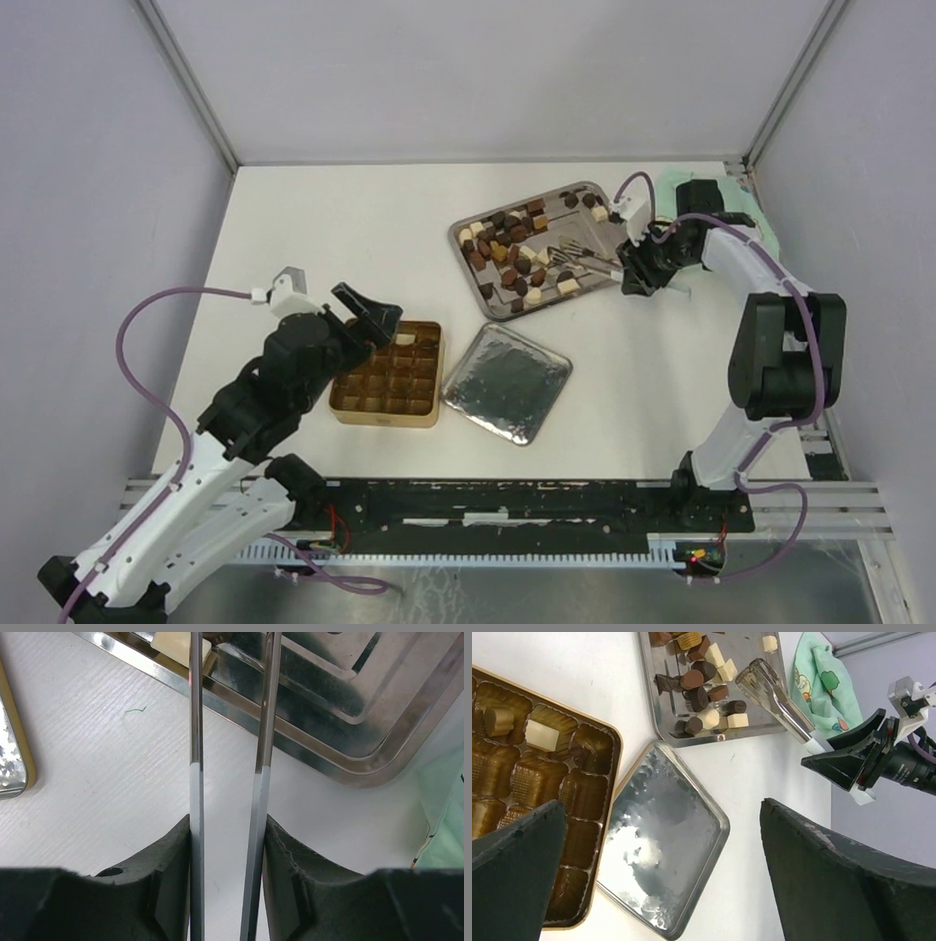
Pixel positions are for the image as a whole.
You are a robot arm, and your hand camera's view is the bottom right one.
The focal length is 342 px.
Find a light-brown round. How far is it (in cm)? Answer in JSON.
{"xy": [498, 721], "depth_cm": 27.6}
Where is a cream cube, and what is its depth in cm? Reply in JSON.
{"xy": [542, 734], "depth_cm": 30.3}
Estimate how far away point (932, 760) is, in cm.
43.1
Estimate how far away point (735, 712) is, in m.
0.528
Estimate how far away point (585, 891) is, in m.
0.294
